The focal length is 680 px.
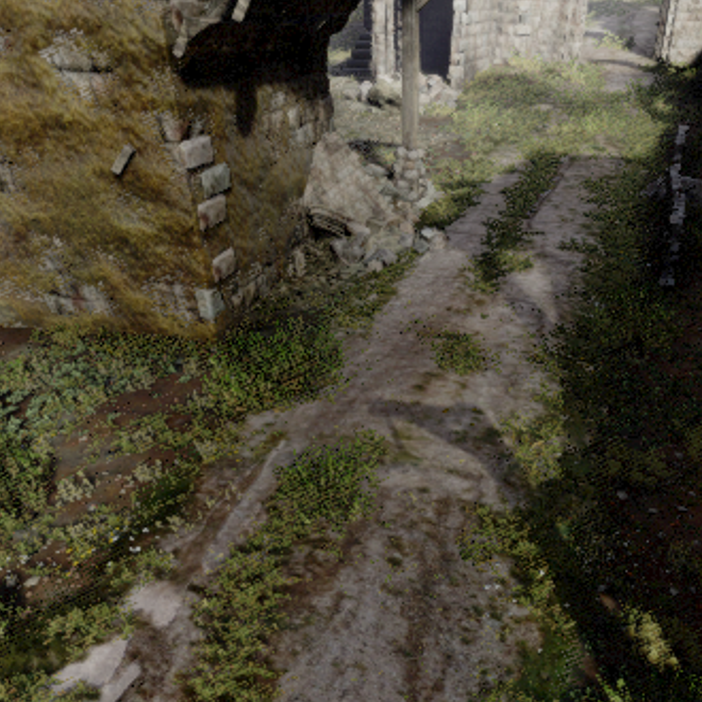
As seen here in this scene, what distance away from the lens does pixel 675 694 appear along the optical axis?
490 centimetres

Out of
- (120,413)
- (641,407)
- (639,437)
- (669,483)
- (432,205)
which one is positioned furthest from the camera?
(432,205)

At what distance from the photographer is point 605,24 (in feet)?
118

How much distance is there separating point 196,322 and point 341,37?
1599 inches

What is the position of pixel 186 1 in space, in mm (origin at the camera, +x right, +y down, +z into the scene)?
(-2096, -4495, 9904)

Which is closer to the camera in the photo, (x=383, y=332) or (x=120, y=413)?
(x=120, y=413)

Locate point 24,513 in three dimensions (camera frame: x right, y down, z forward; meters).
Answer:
(-3.90, 2.01, 8.39)

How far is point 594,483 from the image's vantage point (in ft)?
25.5

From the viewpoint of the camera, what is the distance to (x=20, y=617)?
692 centimetres

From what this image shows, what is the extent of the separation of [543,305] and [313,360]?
13.8 feet

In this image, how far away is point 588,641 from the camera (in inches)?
228

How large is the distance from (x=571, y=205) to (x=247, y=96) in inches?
309

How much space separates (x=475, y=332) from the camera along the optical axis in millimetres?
10982

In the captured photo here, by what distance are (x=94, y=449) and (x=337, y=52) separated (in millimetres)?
38102

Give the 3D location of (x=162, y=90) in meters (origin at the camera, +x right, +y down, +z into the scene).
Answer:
(-2.43, -3.36, 9.86)

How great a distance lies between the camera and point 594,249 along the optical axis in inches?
531

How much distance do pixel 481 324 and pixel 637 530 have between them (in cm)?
490

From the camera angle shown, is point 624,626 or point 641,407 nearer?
point 624,626

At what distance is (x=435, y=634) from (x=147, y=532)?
346 cm

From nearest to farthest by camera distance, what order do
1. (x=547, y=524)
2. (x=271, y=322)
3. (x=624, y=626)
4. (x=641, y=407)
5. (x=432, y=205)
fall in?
(x=624, y=626) → (x=547, y=524) → (x=641, y=407) → (x=271, y=322) → (x=432, y=205)

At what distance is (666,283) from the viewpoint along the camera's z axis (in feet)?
39.1

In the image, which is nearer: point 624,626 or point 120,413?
point 624,626

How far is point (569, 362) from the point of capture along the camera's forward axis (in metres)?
9.91
